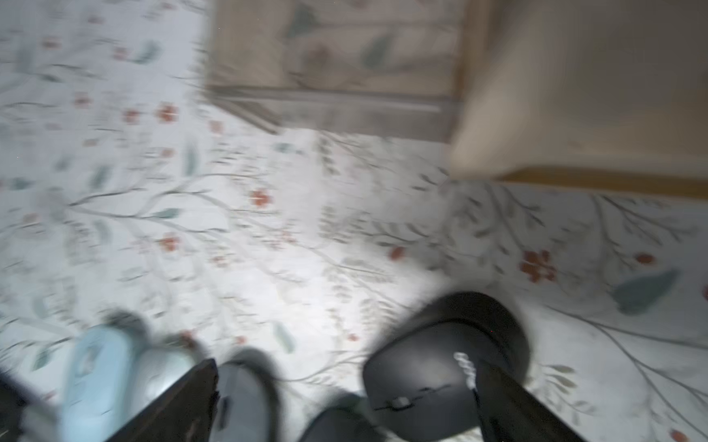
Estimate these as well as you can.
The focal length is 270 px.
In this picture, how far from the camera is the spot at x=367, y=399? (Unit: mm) 163
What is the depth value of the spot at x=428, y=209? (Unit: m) 0.171
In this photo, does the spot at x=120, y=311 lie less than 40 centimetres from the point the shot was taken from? Yes.
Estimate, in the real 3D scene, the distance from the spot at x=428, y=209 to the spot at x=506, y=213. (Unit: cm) 4.4
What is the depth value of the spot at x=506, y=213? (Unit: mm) 161
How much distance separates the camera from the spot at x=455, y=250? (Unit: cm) 16.7
